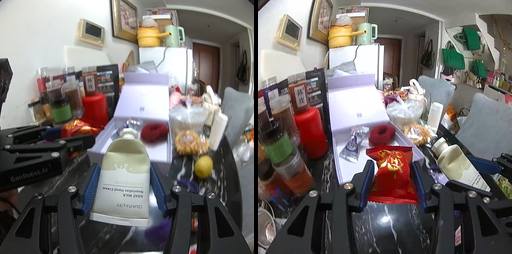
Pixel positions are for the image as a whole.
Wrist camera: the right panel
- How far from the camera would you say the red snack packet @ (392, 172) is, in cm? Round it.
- About 9 centimetres
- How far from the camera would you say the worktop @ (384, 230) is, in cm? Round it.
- About 17 centimetres
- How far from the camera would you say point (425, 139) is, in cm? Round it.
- About 40 centimetres
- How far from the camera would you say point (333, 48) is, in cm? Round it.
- About 83 centimetres
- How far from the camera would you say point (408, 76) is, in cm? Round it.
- About 332 centimetres
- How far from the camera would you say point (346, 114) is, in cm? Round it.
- About 43 centimetres
